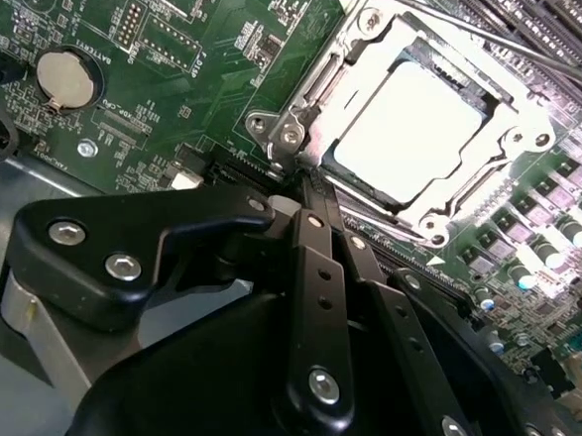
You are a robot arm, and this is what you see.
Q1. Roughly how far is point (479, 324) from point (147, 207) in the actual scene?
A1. Looks like 16.0 cm.

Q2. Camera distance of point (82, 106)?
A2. Looks like 14.3 cm.

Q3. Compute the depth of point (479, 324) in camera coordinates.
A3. About 18.2 cm from the camera.

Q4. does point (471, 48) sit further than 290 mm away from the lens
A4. No.

